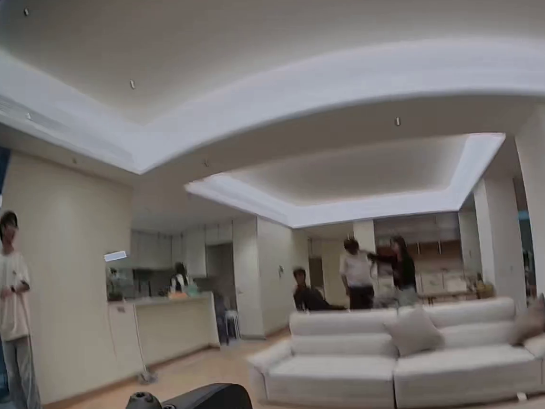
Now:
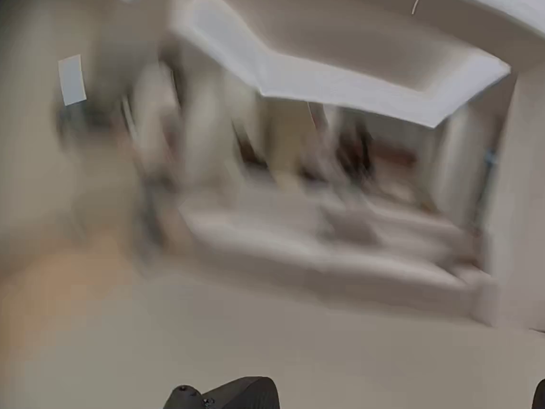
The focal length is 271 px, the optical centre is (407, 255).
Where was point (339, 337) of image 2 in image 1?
out of view
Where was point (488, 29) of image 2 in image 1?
[469, 105]
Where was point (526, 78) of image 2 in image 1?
[522, 136]
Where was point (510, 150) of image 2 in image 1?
[536, 208]
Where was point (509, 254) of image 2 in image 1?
out of view
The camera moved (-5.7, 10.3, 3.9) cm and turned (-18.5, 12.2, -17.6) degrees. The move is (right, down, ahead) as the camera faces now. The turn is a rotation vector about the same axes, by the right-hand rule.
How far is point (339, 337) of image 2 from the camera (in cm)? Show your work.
Match in image 1: out of view, so can't triangulate
Depth ≈ 102.1 cm
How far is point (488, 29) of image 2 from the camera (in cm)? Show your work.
Match in image 1: (469, 105)
Lens distortion: too large to triangulate
Depth ≈ 145.4 cm
